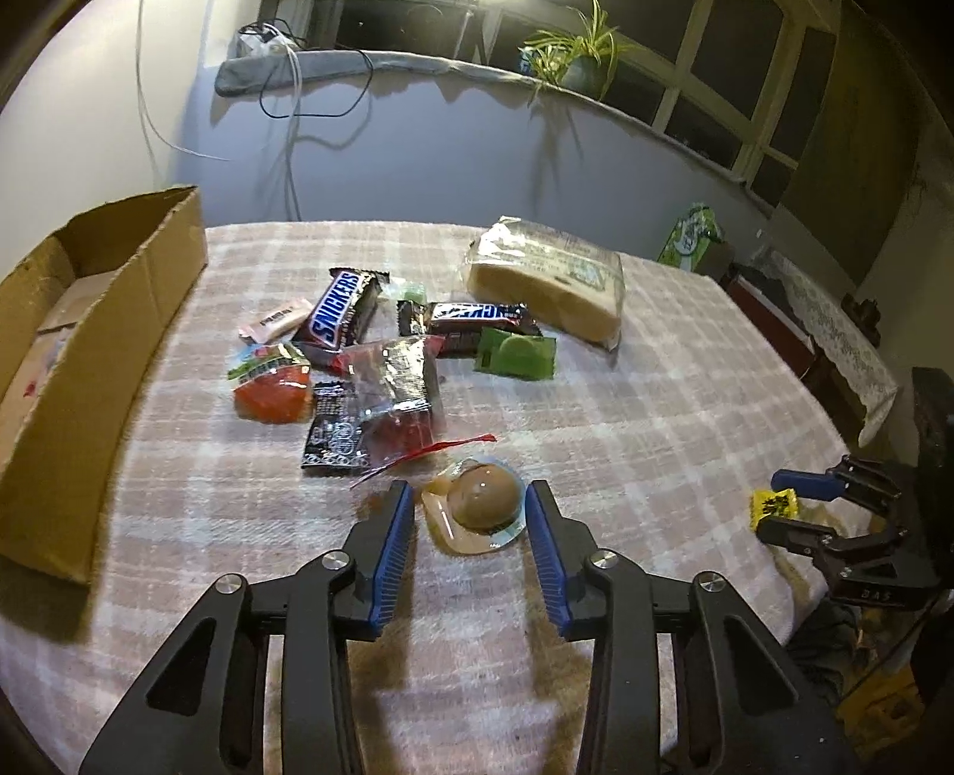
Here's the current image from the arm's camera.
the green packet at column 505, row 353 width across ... 2 cm
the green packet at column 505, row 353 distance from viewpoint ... 20 cm
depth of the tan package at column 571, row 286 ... 23 cm
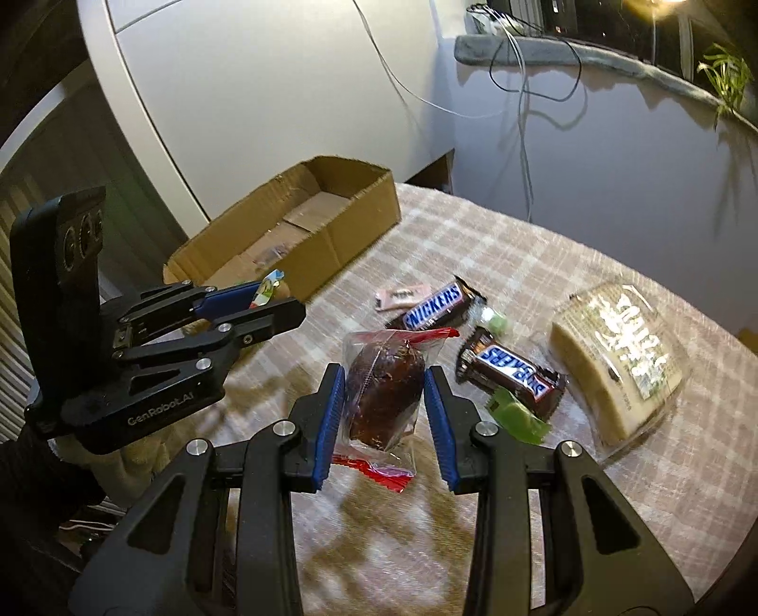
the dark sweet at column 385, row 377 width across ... 3 cm
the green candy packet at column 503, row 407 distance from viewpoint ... 17 cm
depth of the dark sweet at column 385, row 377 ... 11 cm
